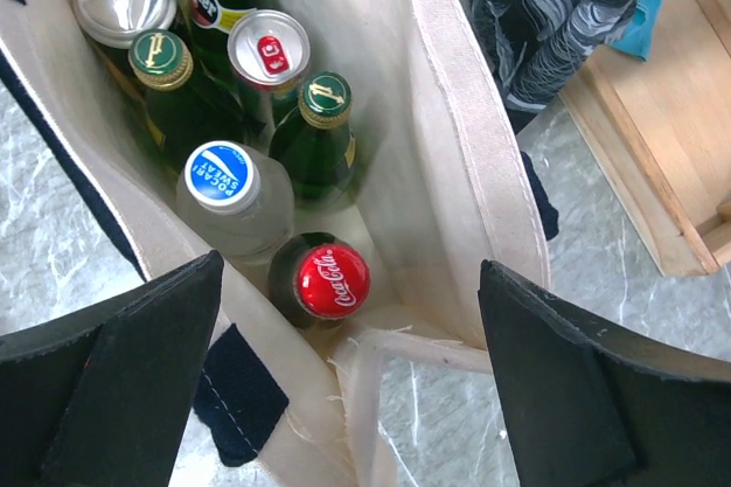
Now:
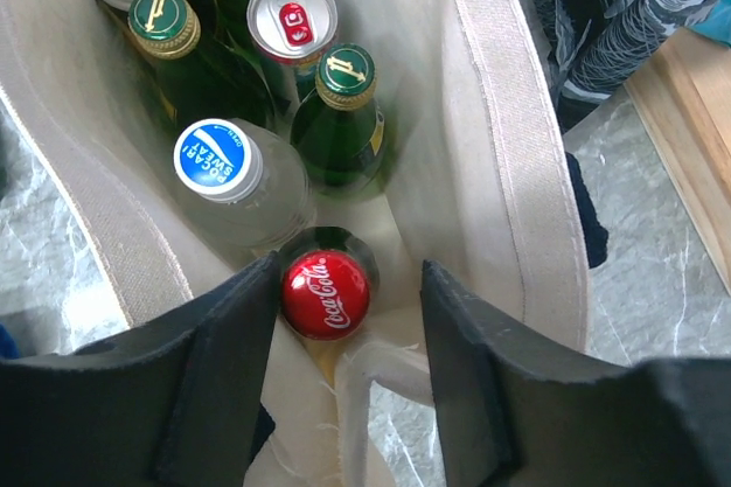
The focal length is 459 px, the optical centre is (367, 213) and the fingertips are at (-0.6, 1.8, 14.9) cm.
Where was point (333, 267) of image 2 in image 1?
[339, 256]
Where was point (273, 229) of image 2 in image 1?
[267, 238]
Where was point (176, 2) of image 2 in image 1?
[173, 41]
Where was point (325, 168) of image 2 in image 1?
[303, 183]
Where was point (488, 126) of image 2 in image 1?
[455, 135]
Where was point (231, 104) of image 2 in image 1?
[214, 128]
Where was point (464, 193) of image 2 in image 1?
[437, 192]
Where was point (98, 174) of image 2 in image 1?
[130, 191]
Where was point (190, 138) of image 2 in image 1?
[199, 158]
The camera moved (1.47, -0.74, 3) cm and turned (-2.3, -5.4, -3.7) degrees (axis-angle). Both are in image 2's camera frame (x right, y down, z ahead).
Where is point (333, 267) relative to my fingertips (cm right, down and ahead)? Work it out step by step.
Same point in image 1: (339, 256)
Lens distortion: small
Corrected for the turn = (339, 256) rotated by (2.3, 5.4, 3.7) degrees = (380, 237)
Disparity in x = 380 - 333 = 47 px
Pixels from centre = 380 - 367 = 13 px
Depth = (focal length * move right - pixels from centre * move ahead) / disparity = (459 * 1.47 - 13 * 3) / 47 = (674.73 - 39) / 47 = 635.73 / 47 = 13.5 cm
Right of the camera = (x - centre x) * depth / focal length = (333 - 367) * 13.5 / 459 = -1.0 cm
Down from the camera = (y - centre y) * depth / focal length = (267 - 213) * 13.5 / 459 = 1.6 cm
Offset = (right, down, depth) - fingertips = (-1.0, 1.6, 13.5) - (-0.6, 1.8, 14.9) = (-0.4, -0.2, -1.4) cm
If I closed now, would that point be between the fingertips? maybe
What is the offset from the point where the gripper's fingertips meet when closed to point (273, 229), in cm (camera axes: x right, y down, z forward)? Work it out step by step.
Same point in image 1: (267, 238)
Lens distortion: small
Corrected for the turn = (267, 238) rotated by (2.3, 5.4, 3.7) degrees = (311, 214)
Disparity in x = 311 - 273 = 38 px
Pixels from centre = 311 - 367 = -56 px
Depth = (focal length * move right - pixels from centre * move ahead) / disparity = (459 * 1.47 - (-56) * 3) / 38 = (674.73 - (-168)) / 38 = 842.73 / 38 = 22.2 cm
Right of the camera = (x - centre x) * depth / focal length = (273 - 367) * 22.2 / 459 = -4.5 cm
Down from the camera = (y - centre y) * depth / focal length = (229 - 213) * 22.2 / 459 = 0.8 cm
Offset = (right, down, depth) - fingertips = (-4.5, 0.8, 22.2) - (-0.6, 1.8, 14.9) = (-3.9, -1.0, 7.3) cm
If I closed now, would that point be between the fingertips? no
